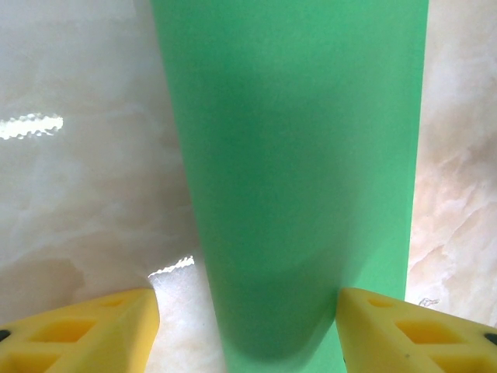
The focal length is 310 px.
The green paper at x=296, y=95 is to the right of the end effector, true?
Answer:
Yes
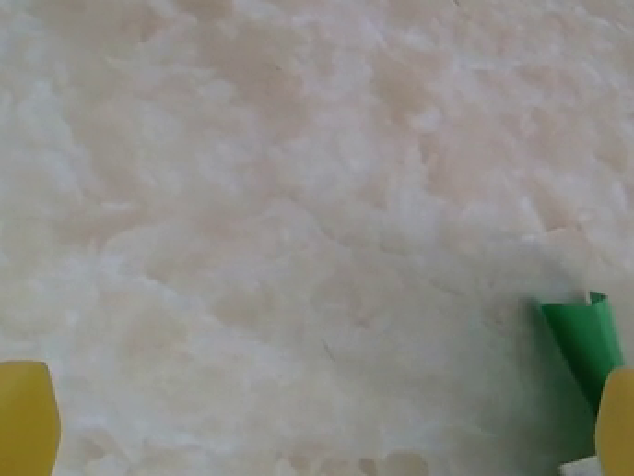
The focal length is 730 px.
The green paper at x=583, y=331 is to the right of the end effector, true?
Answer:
Yes
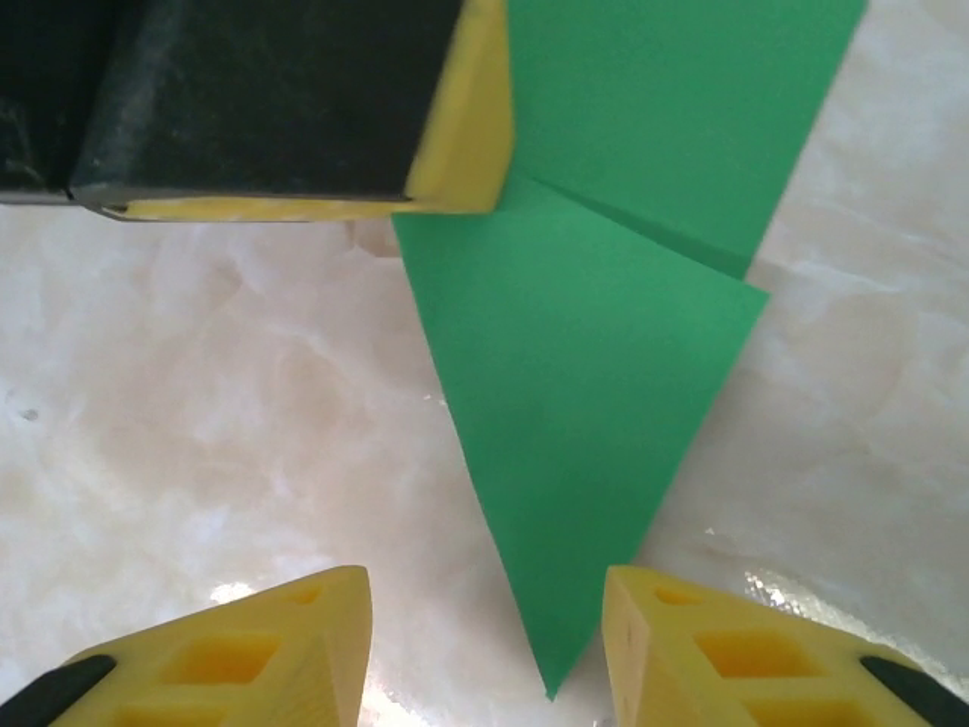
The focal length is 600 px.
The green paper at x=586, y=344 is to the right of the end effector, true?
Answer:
Yes
